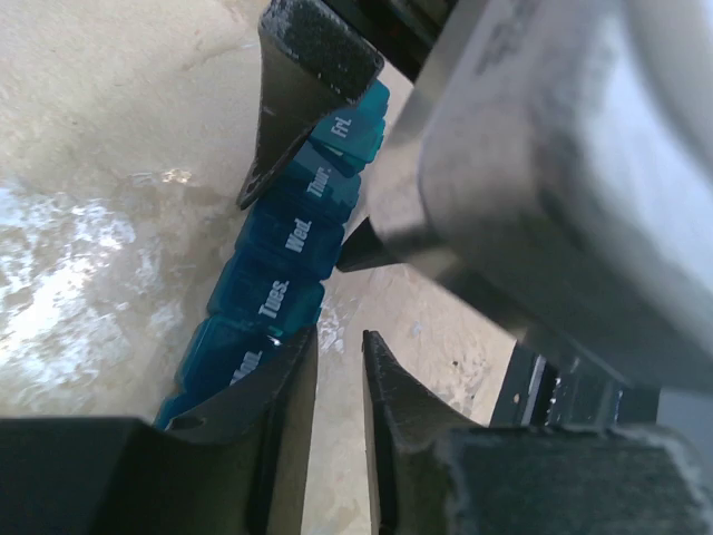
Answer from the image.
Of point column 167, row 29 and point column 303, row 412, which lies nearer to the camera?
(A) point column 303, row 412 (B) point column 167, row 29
A
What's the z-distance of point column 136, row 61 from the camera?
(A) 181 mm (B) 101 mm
A
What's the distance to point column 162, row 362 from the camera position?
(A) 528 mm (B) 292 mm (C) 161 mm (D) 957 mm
C
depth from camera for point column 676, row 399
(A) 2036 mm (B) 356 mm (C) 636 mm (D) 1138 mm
B
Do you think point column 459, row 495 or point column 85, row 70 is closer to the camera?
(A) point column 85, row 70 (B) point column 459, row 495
B
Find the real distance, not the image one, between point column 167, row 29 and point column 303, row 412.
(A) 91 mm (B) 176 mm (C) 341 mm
B
